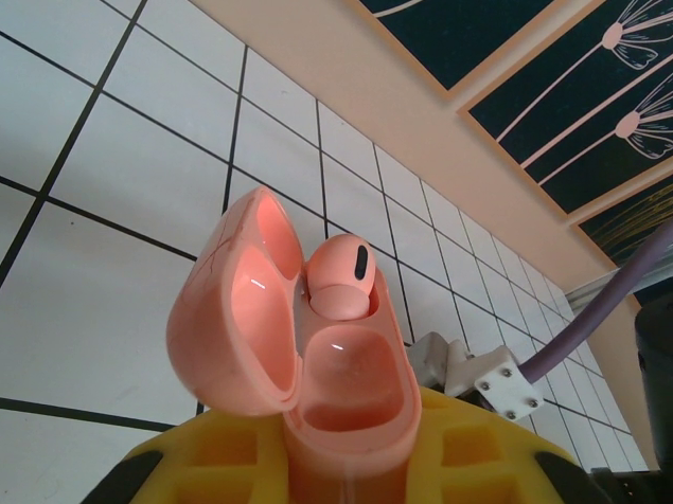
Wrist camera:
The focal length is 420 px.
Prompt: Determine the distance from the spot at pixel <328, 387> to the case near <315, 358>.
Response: 0.6 centimeters

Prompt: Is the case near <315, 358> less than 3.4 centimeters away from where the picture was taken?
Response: nope

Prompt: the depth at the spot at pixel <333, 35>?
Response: 45.4 centimeters

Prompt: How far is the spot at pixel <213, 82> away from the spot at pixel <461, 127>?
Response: 33.5 centimeters

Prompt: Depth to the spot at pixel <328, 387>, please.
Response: 7.1 centimeters

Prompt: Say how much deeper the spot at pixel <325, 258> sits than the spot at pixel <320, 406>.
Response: 2.0 centimeters

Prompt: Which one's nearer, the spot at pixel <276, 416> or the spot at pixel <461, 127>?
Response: the spot at pixel <276, 416>

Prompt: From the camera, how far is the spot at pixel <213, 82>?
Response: 37.0 centimeters

